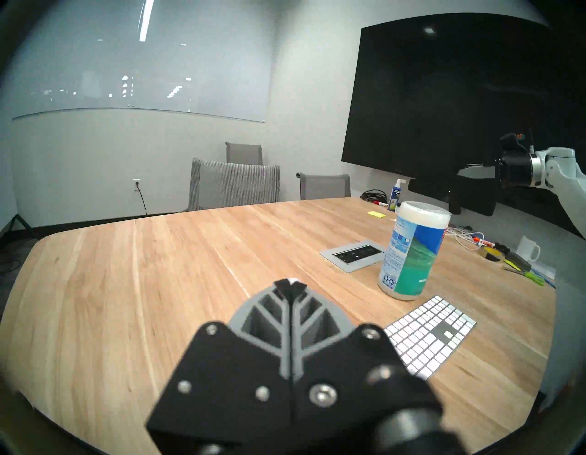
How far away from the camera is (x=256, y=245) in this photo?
65.8 centimetres

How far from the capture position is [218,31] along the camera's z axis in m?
2.018

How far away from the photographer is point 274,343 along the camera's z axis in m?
0.084

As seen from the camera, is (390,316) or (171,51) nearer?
(390,316)

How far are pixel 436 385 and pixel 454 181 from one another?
1076mm

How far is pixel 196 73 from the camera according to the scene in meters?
2.088

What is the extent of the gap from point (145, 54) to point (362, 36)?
77.25 inches

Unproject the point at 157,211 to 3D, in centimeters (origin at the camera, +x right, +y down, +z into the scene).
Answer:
(-150.3, -16.5, 238.8)

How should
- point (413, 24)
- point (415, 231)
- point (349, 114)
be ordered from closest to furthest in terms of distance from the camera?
1. point (415, 231)
2. point (413, 24)
3. point (349, 114)

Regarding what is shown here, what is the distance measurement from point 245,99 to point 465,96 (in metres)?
2.248

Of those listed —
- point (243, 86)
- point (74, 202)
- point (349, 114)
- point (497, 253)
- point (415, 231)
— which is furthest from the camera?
point (243, 86)

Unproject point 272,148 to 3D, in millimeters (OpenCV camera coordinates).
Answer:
(-225, -936, 2662)

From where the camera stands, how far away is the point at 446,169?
3.512 ft

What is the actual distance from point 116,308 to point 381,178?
1593mm

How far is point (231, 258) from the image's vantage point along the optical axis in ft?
1.890

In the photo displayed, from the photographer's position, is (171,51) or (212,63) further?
(212,63)

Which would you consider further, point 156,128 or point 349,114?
point 156,128

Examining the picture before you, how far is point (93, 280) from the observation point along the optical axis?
1.341 ft

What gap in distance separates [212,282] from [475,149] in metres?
1.250

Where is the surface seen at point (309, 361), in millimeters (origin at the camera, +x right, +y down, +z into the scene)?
(6, 41, 64)

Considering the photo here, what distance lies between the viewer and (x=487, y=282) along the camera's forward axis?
24.00 inches

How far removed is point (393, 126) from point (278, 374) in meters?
1.507

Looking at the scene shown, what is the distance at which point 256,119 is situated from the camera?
264.3 centimetres
